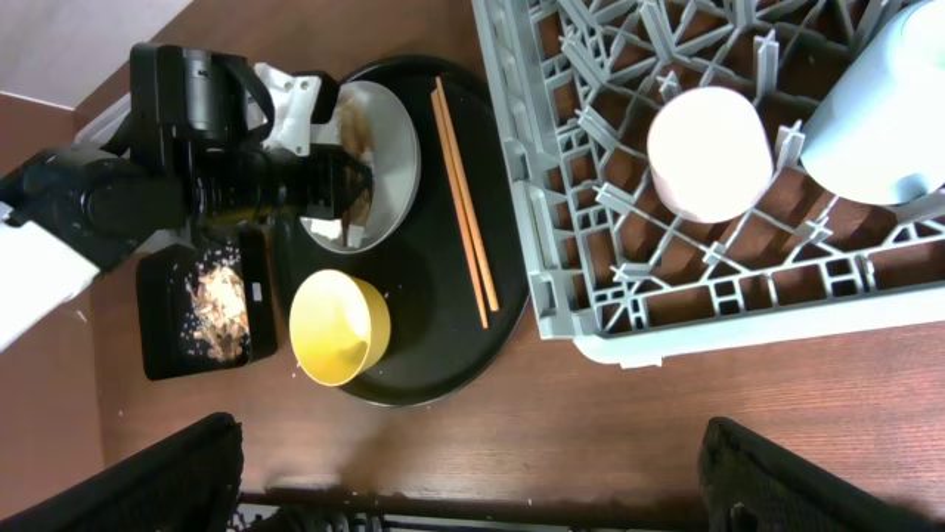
Is the gripper going to be short of the wooden chopstick at pixel [445, 105] even after moving 63 centimetres in the direction it points?
No.
Left or right: where is the wooden chopstick at pixel [445, 105] relative to the jaws?
Left.
